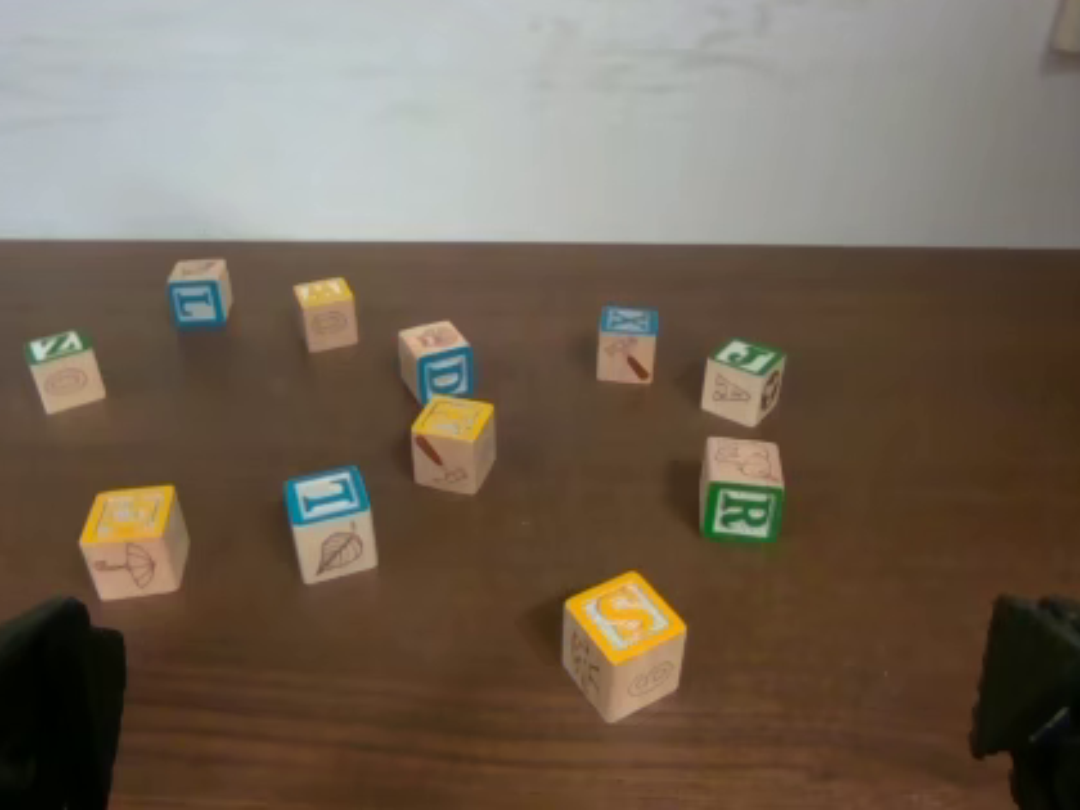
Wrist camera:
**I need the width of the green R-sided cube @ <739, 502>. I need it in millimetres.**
32 mm

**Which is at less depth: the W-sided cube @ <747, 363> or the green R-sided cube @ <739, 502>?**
the green R-sided cube

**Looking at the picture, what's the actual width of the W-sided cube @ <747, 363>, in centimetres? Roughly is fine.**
4 cm

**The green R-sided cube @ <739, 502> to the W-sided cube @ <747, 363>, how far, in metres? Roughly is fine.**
0.09 m

